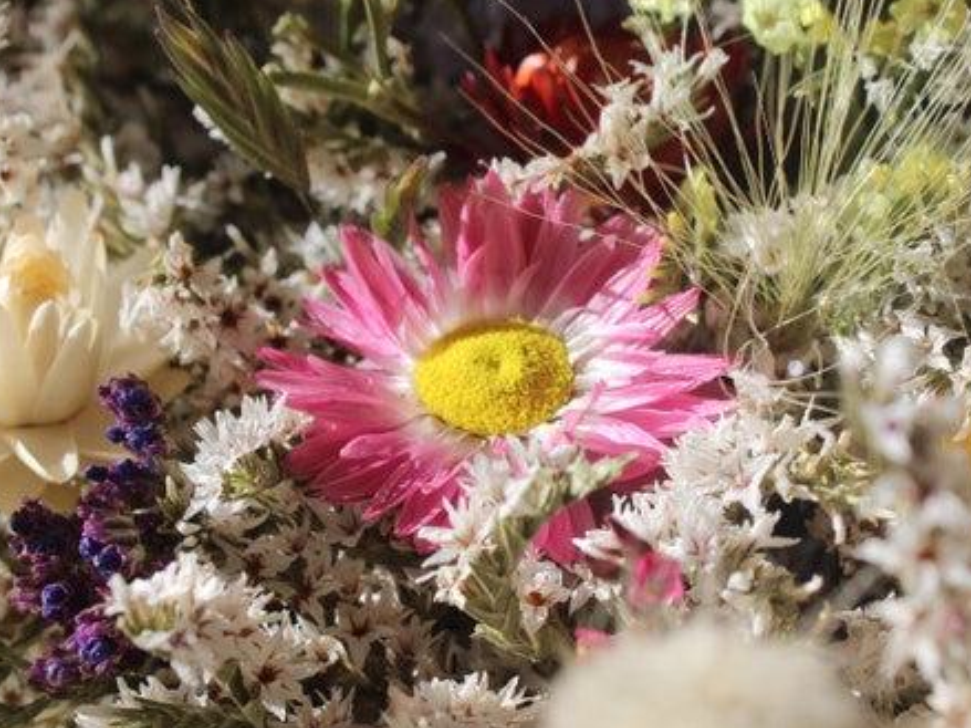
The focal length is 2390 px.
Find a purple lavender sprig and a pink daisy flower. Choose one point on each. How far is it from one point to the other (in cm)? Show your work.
Purple lavender sprig: at (96, 545), depth ≈ 23.7 cm
Pink daisy flower: at (489, 355), depth ≈ 25.9 cm
Difference across the image ≈ 4.3 cm
Depth difference = 25.9 − 23.7 = 2.2 cm
Total distance = √(difference across the image² + depth difference²) = √(4.3² + 2.2²) = 4.8 cm
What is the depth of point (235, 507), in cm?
23.9
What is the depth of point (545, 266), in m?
0.27
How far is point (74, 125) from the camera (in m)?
0.30
